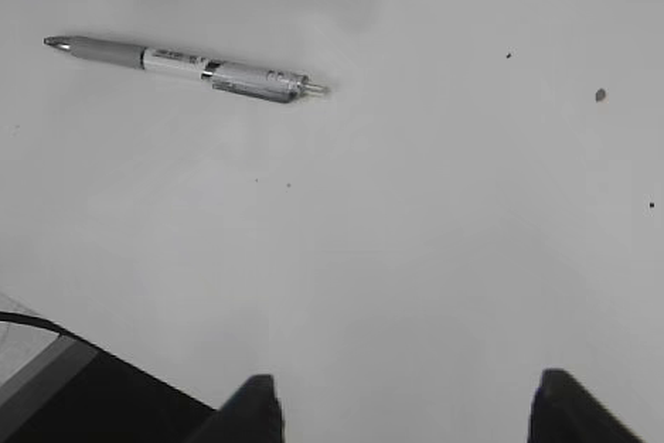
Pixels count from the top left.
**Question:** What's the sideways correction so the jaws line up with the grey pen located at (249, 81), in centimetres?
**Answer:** 7.3 centimetres left.

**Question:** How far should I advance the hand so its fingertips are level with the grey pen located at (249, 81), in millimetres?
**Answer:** About 266 millimetres.

